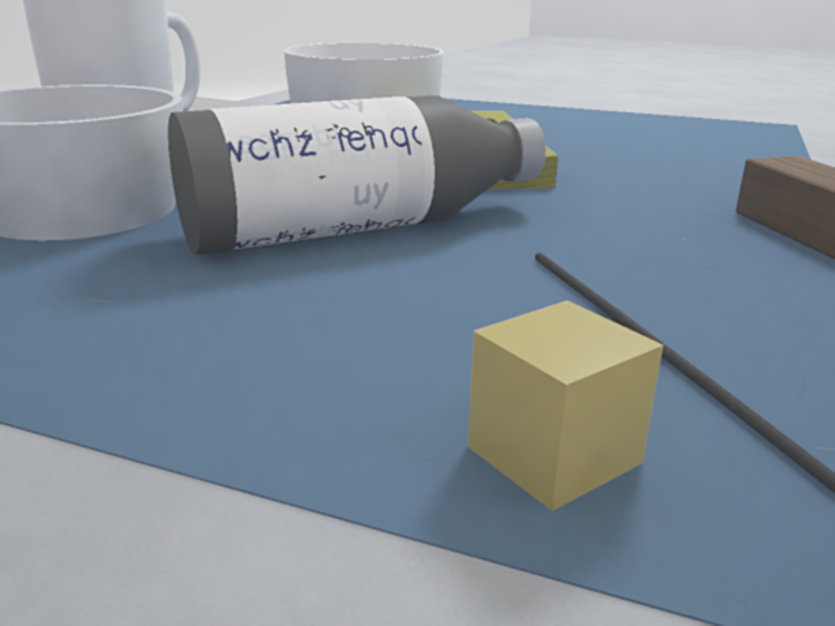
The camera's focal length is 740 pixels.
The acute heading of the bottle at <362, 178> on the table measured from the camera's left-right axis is 26 deg.
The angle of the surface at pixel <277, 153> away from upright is 32 deg.
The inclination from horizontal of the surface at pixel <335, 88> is 86 deg.
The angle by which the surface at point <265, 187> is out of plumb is 7 deg.
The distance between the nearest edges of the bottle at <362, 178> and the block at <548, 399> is 14.0 cm.
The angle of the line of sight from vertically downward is 65 deg.
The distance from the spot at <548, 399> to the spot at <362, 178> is 17.3 cm.
